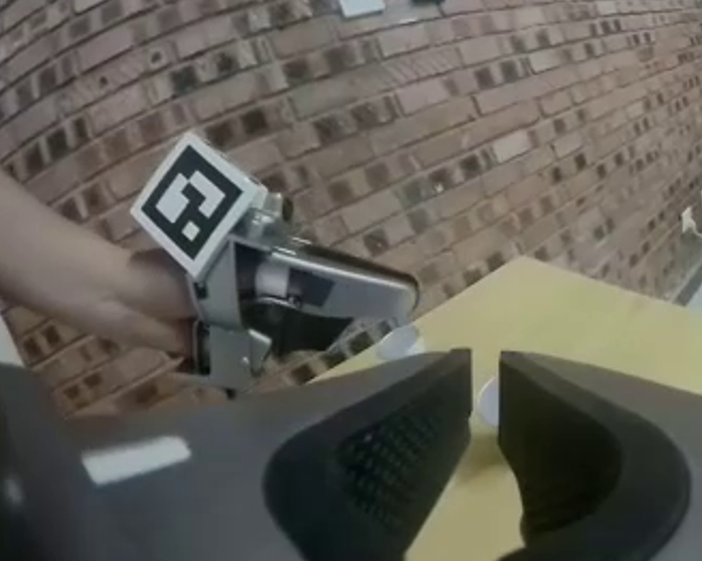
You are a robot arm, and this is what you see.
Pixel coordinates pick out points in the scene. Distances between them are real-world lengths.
> Please estimate how far the spot at (683,302) lies from the spot at (529,427).
~1.557 m
> What's the spatial distance between the spot at (424,238) and the spot at (621,221)?
~0.685 m
> Can you estimate how far the spot at (467,260) is from the spot at (615,161)?
~0.589 m
> What's the camera's distance to the spot at (467,260)?
~0.710 m
> Please identify which of the spot at (424,238) and the spot at (683,302) is nearest the camera.
The spot at (424,238)
> depth check: the spot at (529,427) vs the spot at (615,161), which is farther
The spot at (615,161)
